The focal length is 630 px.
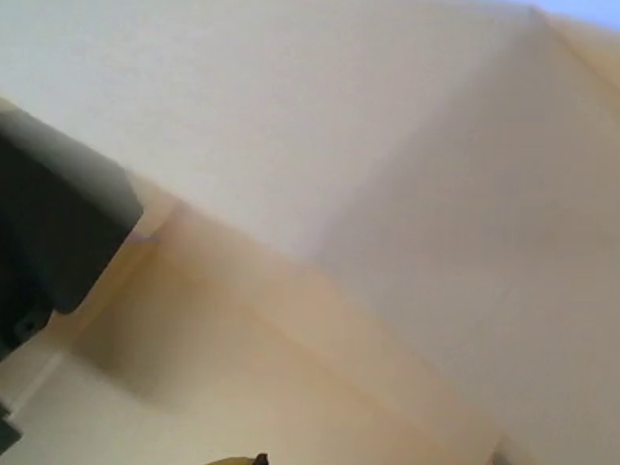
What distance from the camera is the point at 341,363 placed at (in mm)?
171

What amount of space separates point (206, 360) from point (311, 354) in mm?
35

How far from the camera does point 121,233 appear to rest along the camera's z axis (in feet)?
0.601

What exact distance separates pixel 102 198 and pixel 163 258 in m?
0.049

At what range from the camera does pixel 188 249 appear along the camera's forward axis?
218 millimetres

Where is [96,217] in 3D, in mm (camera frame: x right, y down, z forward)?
(-57, -4, 175)

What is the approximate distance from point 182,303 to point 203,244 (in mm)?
21

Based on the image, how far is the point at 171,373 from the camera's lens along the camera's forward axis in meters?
0.196

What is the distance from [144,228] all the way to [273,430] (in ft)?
0.314

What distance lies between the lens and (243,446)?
173mm

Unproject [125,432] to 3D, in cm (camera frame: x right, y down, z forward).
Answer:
(-5.6, 6.1, 19.4)

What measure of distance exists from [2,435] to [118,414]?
0.166ft

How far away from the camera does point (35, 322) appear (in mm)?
176

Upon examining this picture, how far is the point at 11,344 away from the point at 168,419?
48 mm

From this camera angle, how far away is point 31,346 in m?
0.222

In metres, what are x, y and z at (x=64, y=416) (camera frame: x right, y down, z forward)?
(-0.079, 0.059, 0.207)

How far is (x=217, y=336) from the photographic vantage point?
0.639ft

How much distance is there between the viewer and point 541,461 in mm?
69
